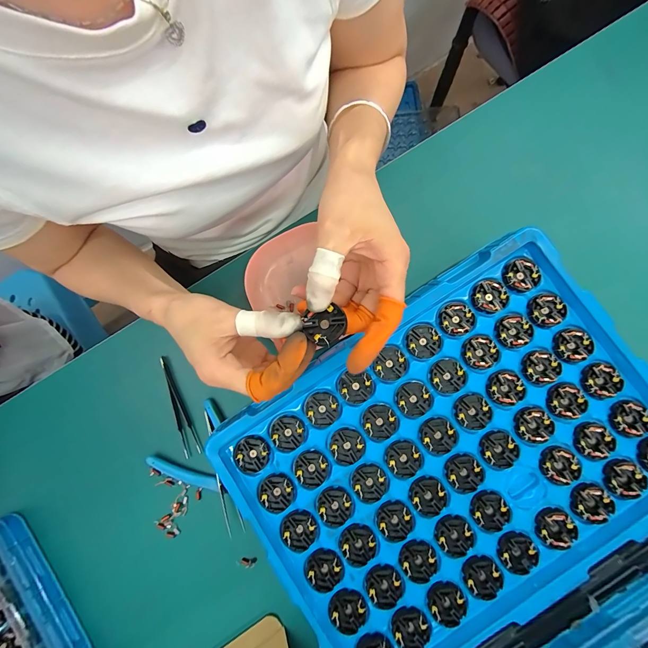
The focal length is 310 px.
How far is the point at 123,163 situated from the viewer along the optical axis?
20.0 centimetres

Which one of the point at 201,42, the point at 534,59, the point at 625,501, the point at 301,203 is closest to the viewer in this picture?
the point at 201,42

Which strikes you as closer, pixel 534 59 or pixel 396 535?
pixel 396 535

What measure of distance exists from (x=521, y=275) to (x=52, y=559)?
0.597 metres

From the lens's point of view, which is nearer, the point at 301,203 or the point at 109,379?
the point at 301,203

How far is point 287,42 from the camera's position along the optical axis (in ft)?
0.626

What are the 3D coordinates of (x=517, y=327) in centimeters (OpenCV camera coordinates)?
(18.2, 0.3, 29.0)

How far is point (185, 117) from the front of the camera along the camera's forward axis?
7.80 inches

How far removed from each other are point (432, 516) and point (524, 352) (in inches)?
6.78

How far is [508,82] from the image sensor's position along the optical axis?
0.706 metres

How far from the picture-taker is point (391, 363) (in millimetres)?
292

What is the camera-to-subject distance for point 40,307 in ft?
2.224

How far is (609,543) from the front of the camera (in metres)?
0.263

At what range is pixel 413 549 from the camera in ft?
0.896

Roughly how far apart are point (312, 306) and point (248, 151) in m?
0.136

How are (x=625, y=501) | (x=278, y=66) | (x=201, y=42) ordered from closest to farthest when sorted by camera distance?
(x=201, y=42)
(x=278, y=66)
(x=625, y=501)

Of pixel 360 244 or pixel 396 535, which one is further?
pixel 396 535

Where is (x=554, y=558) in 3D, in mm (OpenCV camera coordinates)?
(200, 203, 267)

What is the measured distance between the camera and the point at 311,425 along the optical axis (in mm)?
290

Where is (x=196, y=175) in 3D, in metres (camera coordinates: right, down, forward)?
(-0.096, -0.112, 0.233)

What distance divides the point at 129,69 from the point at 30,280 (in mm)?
747

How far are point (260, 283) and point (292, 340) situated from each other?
6.42 inches

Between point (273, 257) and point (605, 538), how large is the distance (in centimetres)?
41.0
